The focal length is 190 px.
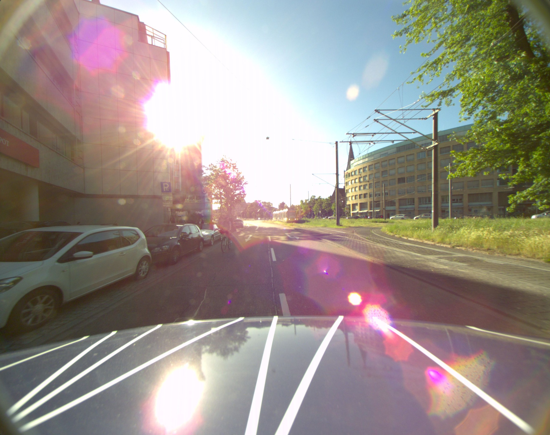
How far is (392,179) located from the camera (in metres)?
67.0

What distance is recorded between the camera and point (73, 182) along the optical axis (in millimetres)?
13176

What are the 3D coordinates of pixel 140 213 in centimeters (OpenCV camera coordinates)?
(-1122, -49, 1593)

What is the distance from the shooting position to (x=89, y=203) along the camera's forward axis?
14.7 meters

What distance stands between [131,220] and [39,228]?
26.9 feet

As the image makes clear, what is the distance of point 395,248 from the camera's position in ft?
29.7

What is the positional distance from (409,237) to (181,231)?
40.5ft

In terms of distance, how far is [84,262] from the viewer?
135 inches

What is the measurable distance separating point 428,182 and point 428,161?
641 centimetres

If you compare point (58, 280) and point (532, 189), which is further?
point (532, 189)

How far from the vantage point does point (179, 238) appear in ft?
24.8

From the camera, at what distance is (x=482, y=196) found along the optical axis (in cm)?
5222

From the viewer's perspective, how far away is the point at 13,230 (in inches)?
283

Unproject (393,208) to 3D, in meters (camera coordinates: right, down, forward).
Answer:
(41.12, -3.94, 67.35)

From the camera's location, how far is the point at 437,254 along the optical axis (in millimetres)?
7428

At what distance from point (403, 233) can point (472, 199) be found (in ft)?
203

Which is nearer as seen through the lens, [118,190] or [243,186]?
[118,190]

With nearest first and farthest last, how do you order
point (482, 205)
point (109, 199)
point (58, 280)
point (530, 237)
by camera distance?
point (58, 280)
point (530, 237)
point (109, 199)
point (482, 205)

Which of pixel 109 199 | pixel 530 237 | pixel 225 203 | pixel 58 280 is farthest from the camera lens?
pixel 225 203

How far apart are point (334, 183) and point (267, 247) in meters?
18.0

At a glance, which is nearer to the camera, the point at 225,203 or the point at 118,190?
the point at 118,190

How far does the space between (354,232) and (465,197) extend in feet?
193

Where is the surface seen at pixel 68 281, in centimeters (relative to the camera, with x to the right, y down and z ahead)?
(-357, 105, 332)
